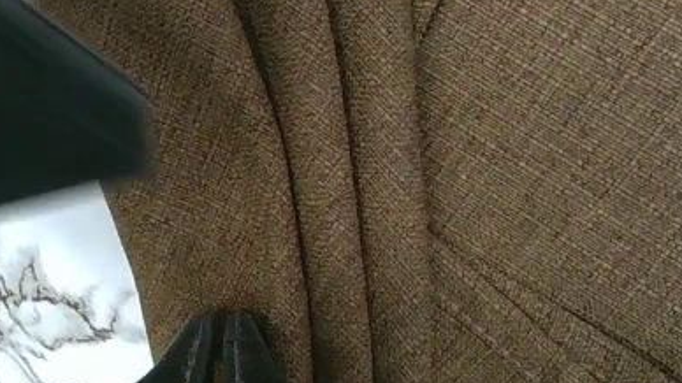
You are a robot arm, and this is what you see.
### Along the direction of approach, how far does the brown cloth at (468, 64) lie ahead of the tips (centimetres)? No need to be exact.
3

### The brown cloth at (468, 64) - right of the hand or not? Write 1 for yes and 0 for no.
1

